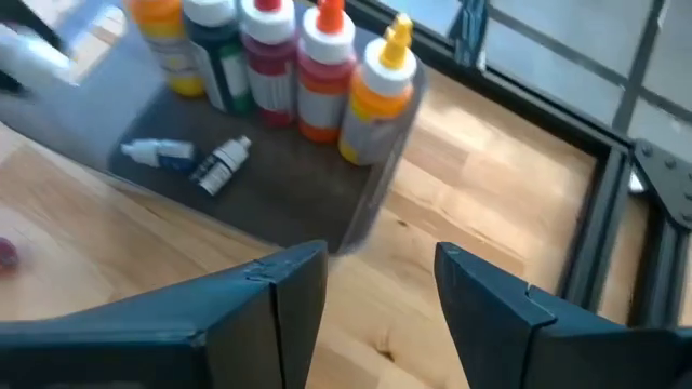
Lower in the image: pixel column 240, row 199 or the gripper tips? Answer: In the image, the gripper tips appear lower than pixel column 240, row 199.
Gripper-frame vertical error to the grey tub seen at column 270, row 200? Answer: Move 1.4 in down.
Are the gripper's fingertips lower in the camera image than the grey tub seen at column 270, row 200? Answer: Yes.
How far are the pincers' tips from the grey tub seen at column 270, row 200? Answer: I estimate 6.2 in.
